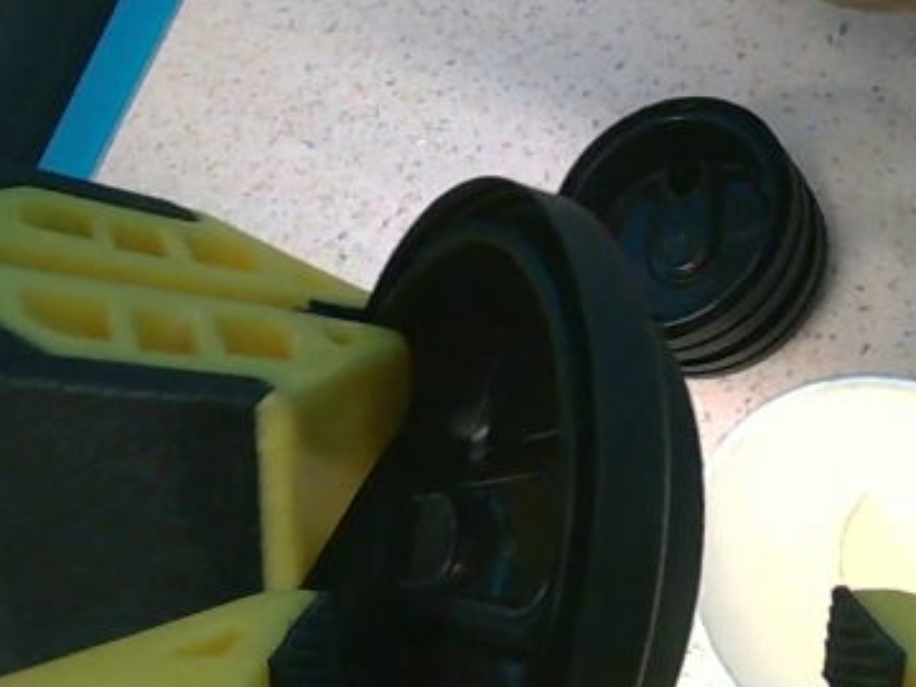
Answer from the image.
Prompt: Work out how far the gripper fingertips are from the lid at <538, 680>.
Response: Approximately 0.3in.

